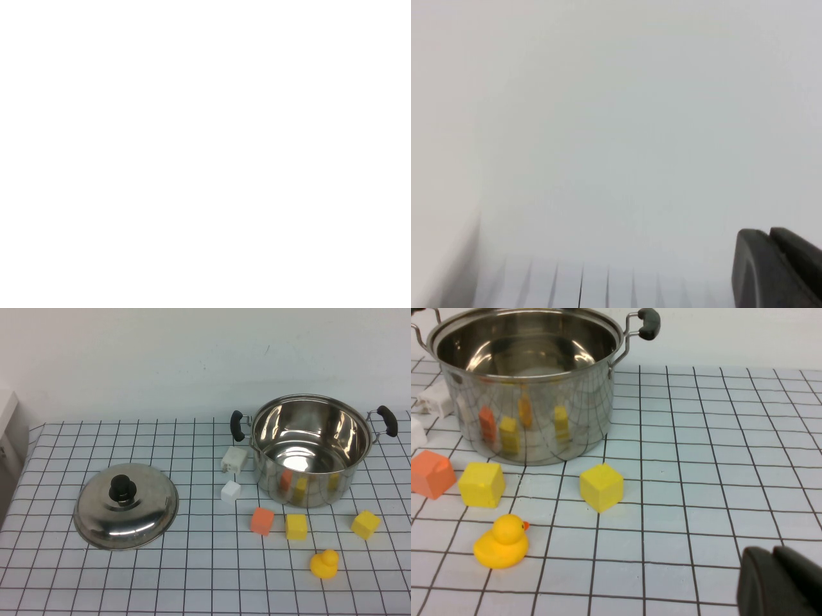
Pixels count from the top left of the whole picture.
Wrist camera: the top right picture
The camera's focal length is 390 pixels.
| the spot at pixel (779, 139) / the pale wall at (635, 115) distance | 21.1 centimeters |
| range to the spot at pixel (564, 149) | 56.8 centimeters |
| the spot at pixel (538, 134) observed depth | 56.2 centimeters |
